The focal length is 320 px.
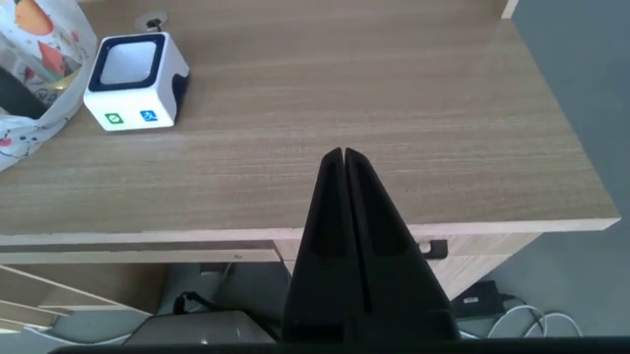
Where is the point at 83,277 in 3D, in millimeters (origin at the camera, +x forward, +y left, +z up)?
(733, 534, -235)

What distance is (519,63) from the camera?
0.451 metres

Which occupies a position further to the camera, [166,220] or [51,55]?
[51,55]

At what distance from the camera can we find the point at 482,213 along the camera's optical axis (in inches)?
13.14

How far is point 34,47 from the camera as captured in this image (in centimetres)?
42.3

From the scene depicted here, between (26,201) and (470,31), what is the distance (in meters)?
0.636

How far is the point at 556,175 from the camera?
0.354 m

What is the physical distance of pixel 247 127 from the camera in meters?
0.411

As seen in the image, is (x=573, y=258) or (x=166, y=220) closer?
(x=166, y=220)

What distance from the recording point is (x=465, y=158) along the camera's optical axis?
37.0cm

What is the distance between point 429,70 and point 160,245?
0.428m

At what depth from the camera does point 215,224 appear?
0.340 meters

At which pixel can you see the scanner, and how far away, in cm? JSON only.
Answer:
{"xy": [133, 81], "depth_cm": 39.2}

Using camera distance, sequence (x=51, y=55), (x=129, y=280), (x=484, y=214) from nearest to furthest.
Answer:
(x=484, y=214) < (x=51, y=55) < (x=129, y=280)

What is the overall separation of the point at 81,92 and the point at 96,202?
18.1cm

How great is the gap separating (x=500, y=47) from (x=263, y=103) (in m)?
0.355

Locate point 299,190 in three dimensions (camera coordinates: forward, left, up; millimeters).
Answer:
(357, 16, -16)

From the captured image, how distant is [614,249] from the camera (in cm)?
104.1
